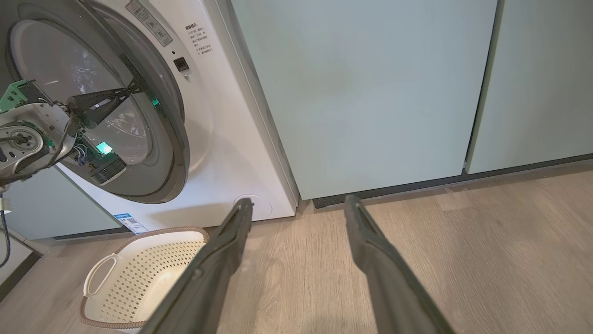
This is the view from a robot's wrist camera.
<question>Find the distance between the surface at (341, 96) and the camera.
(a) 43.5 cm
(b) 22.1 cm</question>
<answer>a</answer>
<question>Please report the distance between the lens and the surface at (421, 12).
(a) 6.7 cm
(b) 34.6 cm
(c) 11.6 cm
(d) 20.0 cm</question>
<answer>b</answer>
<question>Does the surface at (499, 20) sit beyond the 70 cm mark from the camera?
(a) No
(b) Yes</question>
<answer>a</answer>
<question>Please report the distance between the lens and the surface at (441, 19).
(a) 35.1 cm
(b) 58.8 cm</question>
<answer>a</answer>
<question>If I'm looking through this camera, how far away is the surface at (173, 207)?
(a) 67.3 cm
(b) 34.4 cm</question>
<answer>a</answer>
